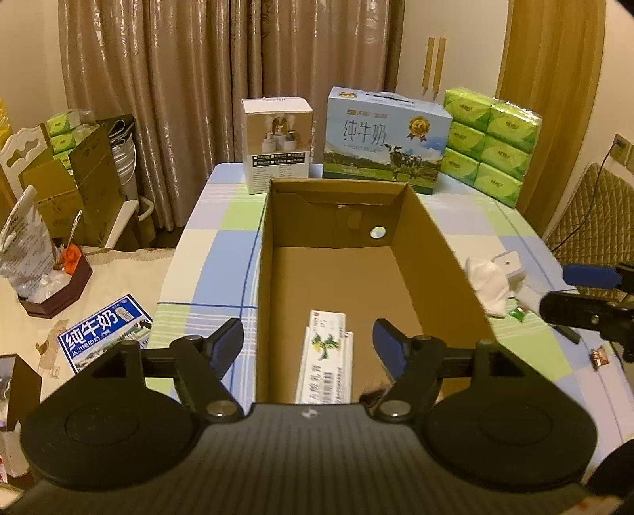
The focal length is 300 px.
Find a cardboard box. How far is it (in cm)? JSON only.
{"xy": [276, 126], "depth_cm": 53.2}
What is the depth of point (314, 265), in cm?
46.8
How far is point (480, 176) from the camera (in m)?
0.680
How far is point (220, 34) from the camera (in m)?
1.053
